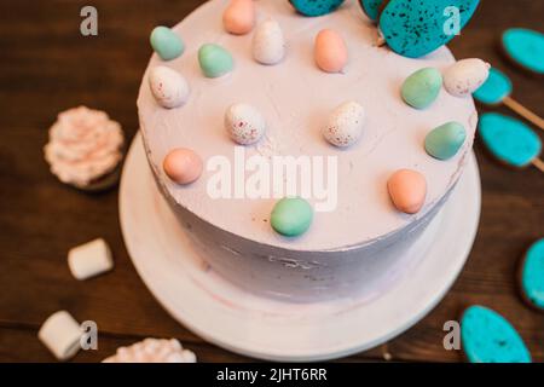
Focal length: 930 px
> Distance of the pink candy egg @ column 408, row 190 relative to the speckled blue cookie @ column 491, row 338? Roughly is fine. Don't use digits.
seventeen centimetres
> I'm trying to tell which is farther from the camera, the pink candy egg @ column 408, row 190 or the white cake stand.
the white cake stand
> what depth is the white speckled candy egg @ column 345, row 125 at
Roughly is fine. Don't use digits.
sixty centimetres
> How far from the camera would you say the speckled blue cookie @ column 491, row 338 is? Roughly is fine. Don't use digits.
seventy centimetres
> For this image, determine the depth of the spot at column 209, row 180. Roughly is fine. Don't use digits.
sixty-two centimetres
